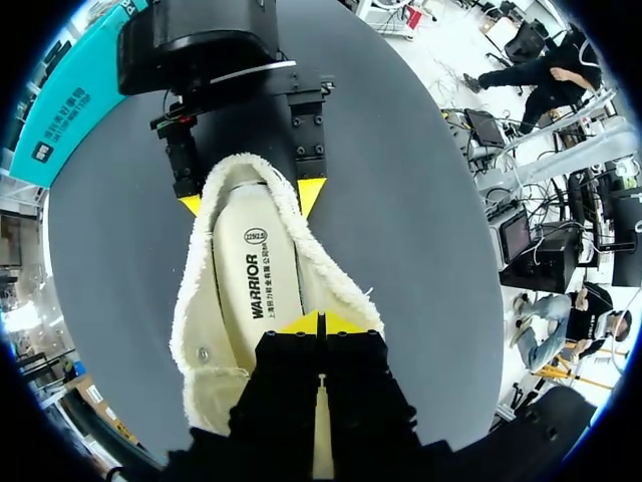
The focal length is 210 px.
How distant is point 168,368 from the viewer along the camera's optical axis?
0.155m

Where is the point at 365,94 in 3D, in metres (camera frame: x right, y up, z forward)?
(0.046, 0.153, 0.190)

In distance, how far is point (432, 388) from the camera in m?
0.186

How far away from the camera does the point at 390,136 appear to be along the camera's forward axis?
19.0cm

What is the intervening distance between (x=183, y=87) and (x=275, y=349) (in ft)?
0.477

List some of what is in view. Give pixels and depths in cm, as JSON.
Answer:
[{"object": "shoe", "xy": [250, 200], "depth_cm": 14.7}]

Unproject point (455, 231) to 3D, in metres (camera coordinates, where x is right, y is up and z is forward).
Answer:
(0.141, 0.005, 0.194)

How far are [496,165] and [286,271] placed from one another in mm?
1251

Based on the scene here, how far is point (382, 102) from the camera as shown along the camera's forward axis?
19.1 cm

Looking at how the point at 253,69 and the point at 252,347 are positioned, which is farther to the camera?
the point at 252,347

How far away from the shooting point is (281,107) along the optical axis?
18.0 cm

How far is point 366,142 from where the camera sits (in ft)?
0.613

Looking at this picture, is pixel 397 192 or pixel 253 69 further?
pixel 397 192

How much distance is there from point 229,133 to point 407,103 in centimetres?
19.6

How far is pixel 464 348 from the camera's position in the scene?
0.192 meters

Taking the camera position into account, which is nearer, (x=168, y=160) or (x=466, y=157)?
(x=168, y=160)

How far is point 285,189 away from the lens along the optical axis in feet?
0.439

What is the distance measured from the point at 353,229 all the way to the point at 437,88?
1.606 metres
